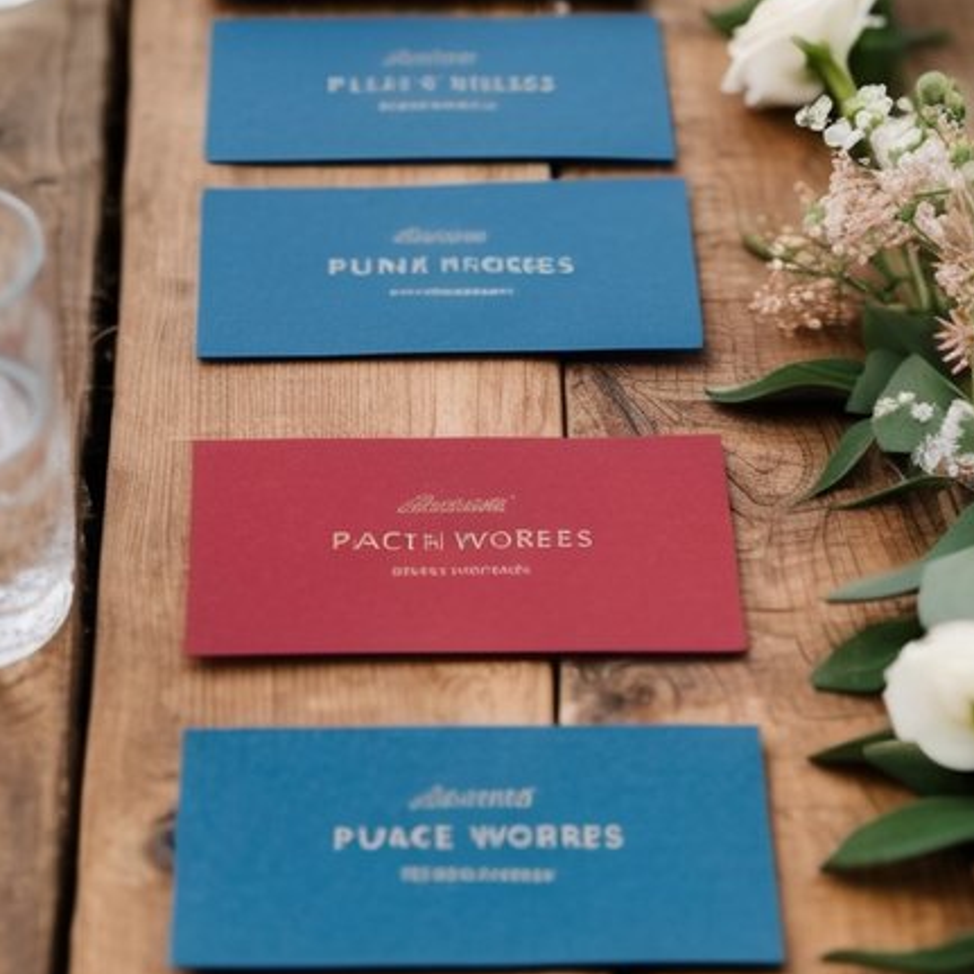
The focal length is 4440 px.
From the camera, how far is the red place card at (466,548)? (Unit: metres) Answer in JSON. Answer: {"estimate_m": 1.28}
What is the length of the red place card at (466,548) at its widest or tallest, whichever is longer? (Unit: metres) Answer in JSON. Answer: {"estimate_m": 0.16}
